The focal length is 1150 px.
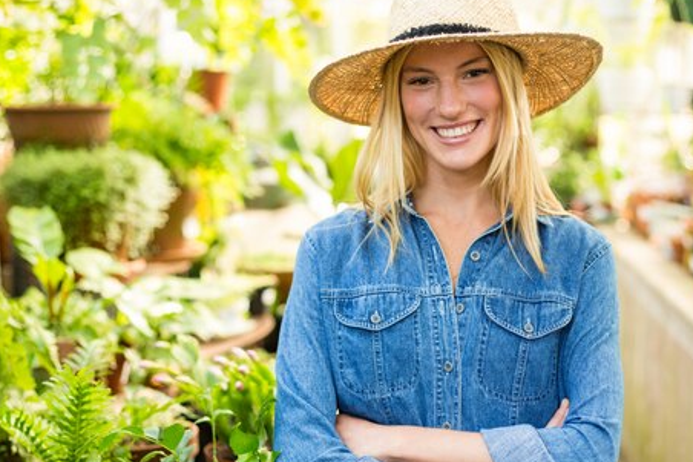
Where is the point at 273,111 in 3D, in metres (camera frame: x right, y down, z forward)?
(-0.79, -1.30, 12.58)

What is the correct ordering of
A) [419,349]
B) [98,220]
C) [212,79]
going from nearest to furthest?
[419,349], [98,220], [212,79]

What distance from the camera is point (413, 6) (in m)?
1.97

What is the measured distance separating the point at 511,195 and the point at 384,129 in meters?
0.25

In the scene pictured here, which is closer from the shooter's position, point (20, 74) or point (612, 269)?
point (612, 269)

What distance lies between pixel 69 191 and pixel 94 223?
0.16 meters

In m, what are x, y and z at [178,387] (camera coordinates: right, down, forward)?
(-0.46, 0.43, 3.19)

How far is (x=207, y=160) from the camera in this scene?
515cm

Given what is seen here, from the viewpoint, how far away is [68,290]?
3.48m

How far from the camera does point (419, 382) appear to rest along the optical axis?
194 centimetres

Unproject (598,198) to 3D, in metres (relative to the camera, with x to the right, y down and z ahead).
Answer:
(1.72, -0.22, 7.87)

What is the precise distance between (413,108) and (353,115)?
0.34 meters

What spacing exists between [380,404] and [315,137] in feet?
33.6

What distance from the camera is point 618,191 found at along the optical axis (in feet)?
26.0

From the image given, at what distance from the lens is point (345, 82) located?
2.17 metres

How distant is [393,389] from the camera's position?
1945 mm

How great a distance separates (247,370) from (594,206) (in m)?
5.28

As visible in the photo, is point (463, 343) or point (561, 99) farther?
point (561, 99)

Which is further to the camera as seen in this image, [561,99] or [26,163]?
[26,163]

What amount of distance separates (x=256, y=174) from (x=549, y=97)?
7186 mm

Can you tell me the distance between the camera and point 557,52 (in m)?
2.09

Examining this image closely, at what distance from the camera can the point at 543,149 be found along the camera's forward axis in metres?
9.16

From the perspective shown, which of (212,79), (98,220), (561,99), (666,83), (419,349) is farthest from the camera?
(666,83)
